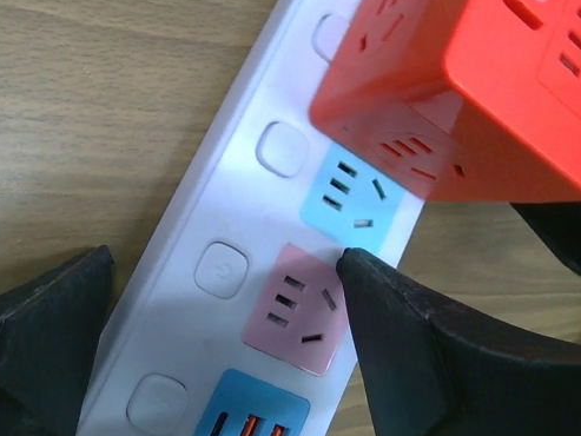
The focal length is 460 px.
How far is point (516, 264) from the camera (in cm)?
22.7
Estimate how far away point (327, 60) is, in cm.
15.2
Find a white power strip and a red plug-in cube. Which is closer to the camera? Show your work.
White power strip: at (226, 358), depth ≈ 13.9 cm
Red plug-in cube: at (470, 83), depth ≈ 9.7 cm
Compare the depths: 9.7 < 13.9
Closer to the camera: red plug-in cube
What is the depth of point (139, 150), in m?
0.155
